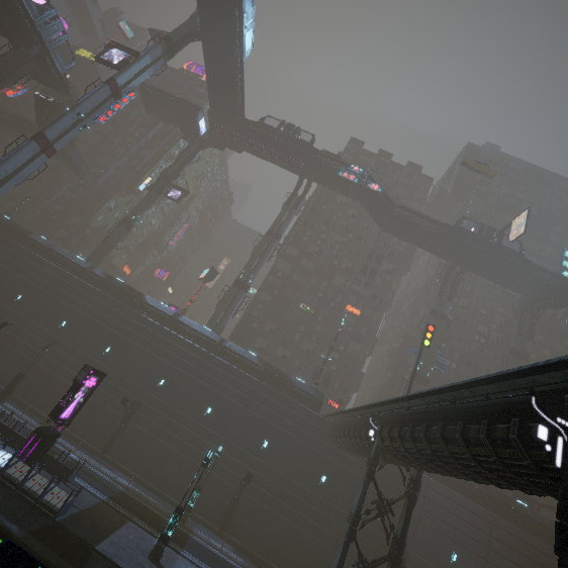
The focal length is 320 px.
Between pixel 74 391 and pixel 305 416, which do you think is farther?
pixel 305 416

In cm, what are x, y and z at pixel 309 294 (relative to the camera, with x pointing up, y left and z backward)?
(-146, -379, -4830)

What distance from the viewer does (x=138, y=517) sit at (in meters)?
20.9

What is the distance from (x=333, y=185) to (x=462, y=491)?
38.5m

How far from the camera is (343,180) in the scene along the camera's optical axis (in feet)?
149

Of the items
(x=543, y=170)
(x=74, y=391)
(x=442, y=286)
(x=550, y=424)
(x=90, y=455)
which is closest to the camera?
(x=550, y=424)

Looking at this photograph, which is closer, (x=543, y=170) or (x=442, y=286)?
(x=442, y=286)

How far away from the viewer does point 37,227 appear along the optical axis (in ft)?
157

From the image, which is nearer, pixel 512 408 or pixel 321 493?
pixel 512 408

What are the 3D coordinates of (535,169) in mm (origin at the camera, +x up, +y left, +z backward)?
(23497, -51047, -65816)

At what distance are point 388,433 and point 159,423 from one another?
73.2 ft

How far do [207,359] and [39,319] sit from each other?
1813cm

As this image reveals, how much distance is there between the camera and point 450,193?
62.5m

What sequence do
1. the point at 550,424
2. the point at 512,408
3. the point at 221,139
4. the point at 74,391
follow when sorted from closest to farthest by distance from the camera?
the point at 550,424, the point at 512,408, the point at 74,391, the point at 221,139

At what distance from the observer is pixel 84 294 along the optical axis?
34.9 m

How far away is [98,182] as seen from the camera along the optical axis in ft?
175

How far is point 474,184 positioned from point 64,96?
67.4 meters

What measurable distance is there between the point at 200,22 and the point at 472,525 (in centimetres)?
5776

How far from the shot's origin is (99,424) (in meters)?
30.3

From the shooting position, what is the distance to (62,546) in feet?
49.1

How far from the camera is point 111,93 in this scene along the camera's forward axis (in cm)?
3089

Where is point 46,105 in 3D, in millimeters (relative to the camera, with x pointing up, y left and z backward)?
(22380, 29678, -38903)

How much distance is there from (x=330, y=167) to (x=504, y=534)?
42859 mm
